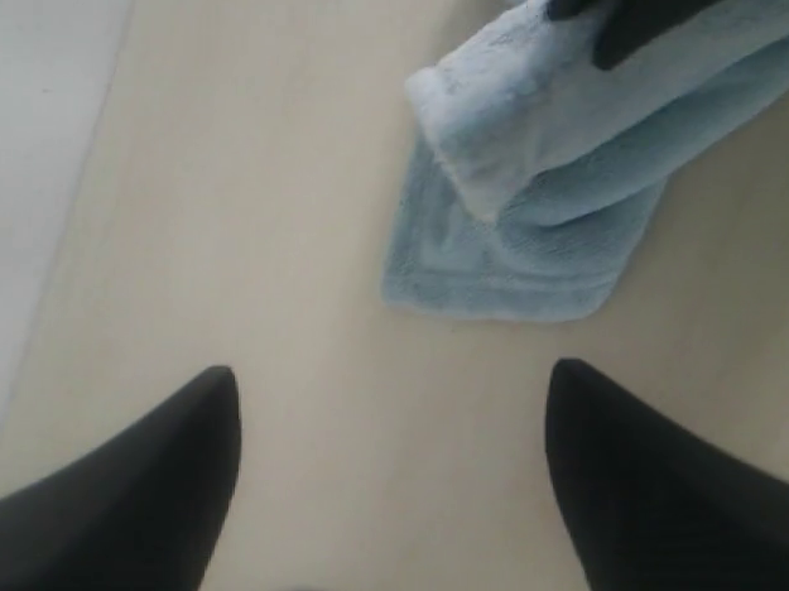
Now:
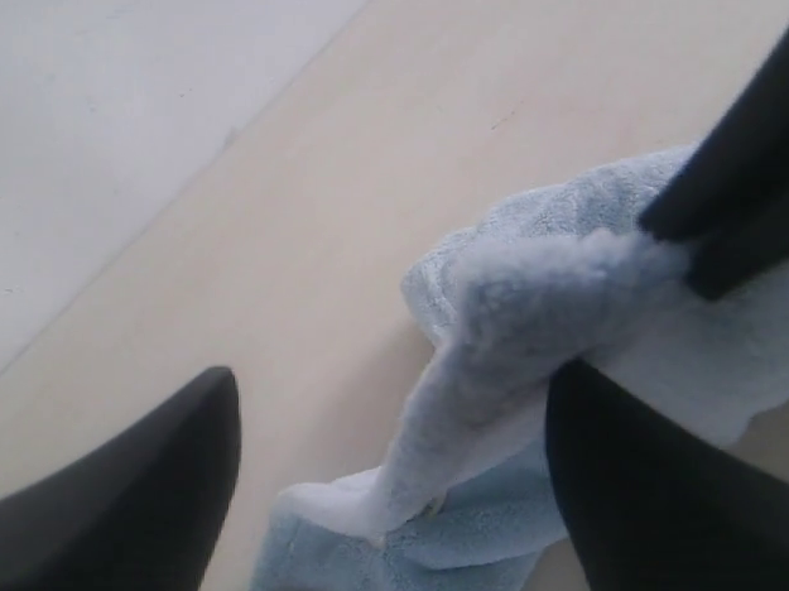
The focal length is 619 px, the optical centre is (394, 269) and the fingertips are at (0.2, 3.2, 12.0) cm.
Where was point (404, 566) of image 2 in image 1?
[520, 230]
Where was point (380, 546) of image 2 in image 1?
[492, 219]
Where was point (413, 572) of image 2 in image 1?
[531, 234]
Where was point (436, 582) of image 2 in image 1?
[557, 237]
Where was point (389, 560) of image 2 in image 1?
[504, 229]
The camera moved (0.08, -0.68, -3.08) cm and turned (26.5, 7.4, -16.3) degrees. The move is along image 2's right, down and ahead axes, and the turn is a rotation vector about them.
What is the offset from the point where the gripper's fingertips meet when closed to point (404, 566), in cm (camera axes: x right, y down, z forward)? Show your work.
Match in image 1: (520, 230)
Lens distortion: too large to triangulate
Depth by eye: about 29.7 cm
Right of the camera: about 0.5 cm
Down from the camera: about 14.1 cm
From the fingertips = (right, down, depth) - fingertips = (0.5, 14.1, 29.7) - (0.2, 3.2, 12.0) = (0.3, 10.9, 17.7) cm
Between the fingers? no
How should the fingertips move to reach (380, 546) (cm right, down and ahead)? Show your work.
Match in image 1: (492, 219)
Lens distortion: too large to triangulate
Depth by eye: about 30.8 cm
Right of the camera: about -0.7 cm
Down from the camera: about 13.6 cm
From the fingertips = (right, down, depth) - fingertips = (-0.7, 13.6, 30.8) - (0.2, 3.2, 12.0) = (-0.9, 10.4, 18.8) cm
Between the fingers? no
